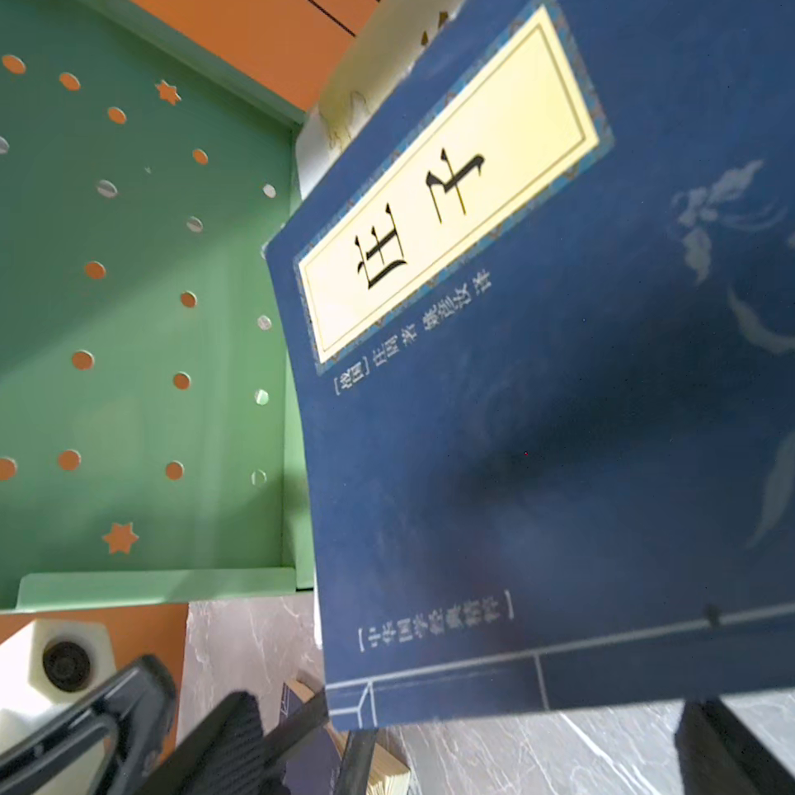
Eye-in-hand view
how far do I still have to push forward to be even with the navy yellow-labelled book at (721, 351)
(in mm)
The navy yellow-labelled book at (721, 351) is 20 mm ahead.

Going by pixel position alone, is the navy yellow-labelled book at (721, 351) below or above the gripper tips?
The navy yellow-labelled book at (721, 351) appears above the gripper tips in the photo.

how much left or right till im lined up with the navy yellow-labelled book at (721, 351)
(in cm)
It's 4 cm to the right.

